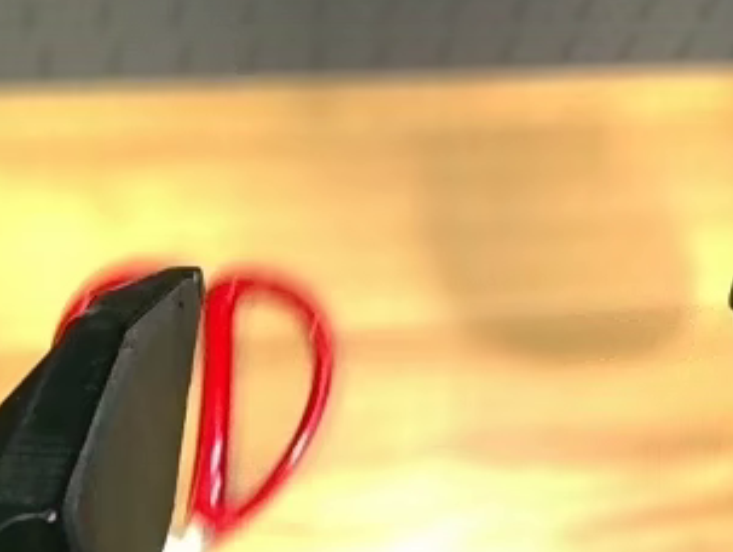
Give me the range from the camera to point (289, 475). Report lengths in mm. 302mm
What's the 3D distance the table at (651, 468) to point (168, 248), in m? 0.179m
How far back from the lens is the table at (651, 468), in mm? 311mm
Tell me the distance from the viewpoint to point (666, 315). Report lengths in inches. 13.2in
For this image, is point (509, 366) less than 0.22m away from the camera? no
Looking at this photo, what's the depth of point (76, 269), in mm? 327mm
